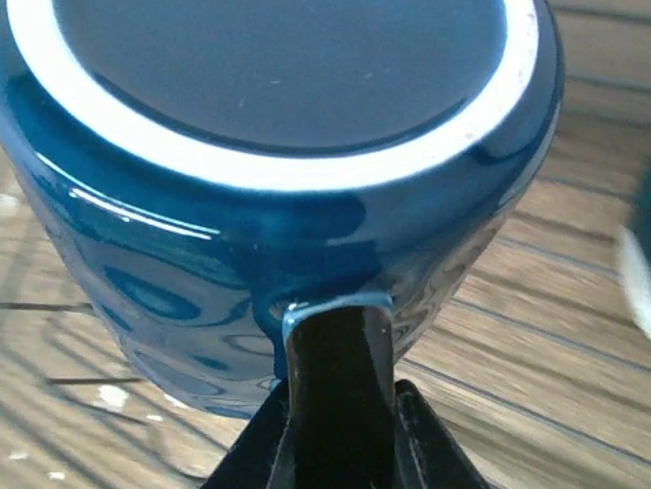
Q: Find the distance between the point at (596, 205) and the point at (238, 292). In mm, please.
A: Approx. 204 mm.
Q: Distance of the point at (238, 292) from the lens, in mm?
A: Approx. 65 mm.
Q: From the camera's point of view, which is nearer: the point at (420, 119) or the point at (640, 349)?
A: The point at (420, 119).
